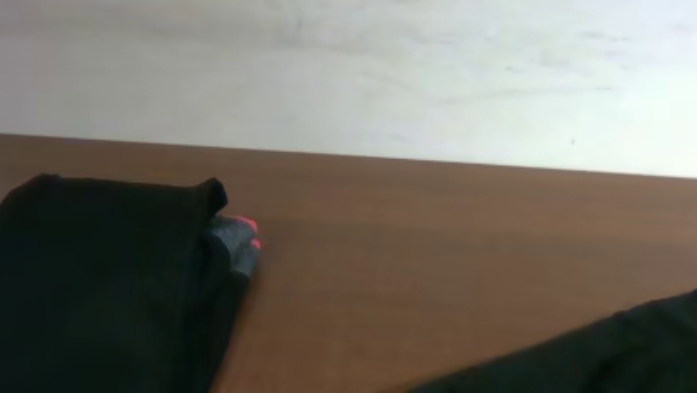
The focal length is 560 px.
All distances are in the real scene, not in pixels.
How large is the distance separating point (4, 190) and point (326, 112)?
0.313 meters

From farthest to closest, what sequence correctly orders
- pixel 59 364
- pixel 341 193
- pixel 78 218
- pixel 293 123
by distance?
pixel 293 123, pixel 341 193, pixel 78 218, pixel 59 364

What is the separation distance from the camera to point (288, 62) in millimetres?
605

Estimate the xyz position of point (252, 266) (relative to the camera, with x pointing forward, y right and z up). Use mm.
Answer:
(416, -68, -51)

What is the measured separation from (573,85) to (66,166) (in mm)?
528

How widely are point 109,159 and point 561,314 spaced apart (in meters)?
0.492

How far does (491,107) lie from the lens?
587 millimetres

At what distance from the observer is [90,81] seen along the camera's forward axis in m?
0.653

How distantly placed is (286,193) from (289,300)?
17.0 cm

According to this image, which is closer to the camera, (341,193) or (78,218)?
(78,218)

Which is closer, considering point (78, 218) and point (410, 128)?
point (78, 218)

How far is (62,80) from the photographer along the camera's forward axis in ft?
2.160

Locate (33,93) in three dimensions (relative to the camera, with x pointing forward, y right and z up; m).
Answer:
(0.672, -0.342, 0.111)

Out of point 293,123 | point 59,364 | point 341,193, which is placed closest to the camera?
point 59,364

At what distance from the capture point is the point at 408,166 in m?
0.611

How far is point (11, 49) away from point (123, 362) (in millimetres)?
478

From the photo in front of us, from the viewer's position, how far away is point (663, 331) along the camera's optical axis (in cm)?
34.5

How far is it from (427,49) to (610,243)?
0.264 meters

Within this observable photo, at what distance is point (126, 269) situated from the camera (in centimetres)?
37.0

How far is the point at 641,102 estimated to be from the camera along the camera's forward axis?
0.556m

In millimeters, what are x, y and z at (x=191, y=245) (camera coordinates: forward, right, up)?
(385, -102, -33)

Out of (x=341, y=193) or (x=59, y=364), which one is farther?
(x=341, y=193)

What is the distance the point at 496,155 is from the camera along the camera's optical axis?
609 millimetres
